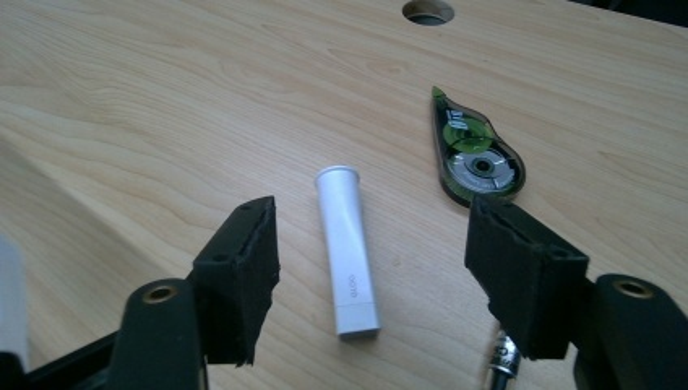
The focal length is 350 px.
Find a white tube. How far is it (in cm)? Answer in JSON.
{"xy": [348, 251], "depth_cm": 17.3}
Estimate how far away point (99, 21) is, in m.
0.337
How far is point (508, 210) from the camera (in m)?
0.089
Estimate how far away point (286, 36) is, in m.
0.316
